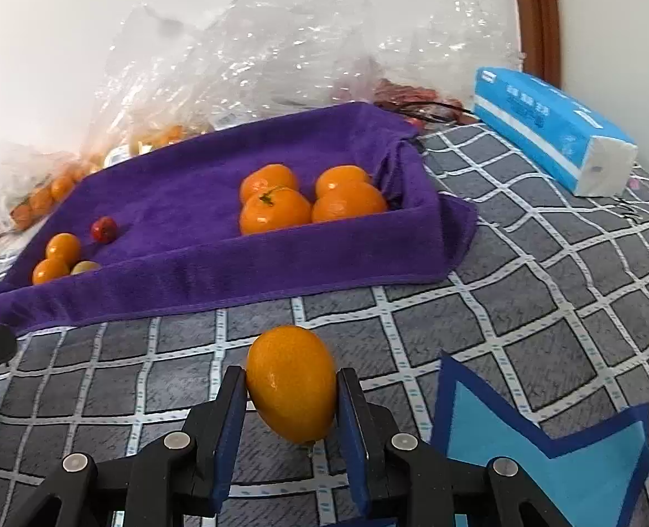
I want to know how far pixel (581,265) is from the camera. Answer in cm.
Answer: 15.3 cm
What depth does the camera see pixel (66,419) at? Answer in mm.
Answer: 130 mm
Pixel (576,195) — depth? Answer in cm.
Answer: 20.6 cm
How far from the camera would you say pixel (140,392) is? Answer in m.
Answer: 0.144 m
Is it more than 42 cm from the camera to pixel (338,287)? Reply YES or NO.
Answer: NO
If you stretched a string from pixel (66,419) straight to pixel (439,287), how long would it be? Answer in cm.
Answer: 21.3 cm
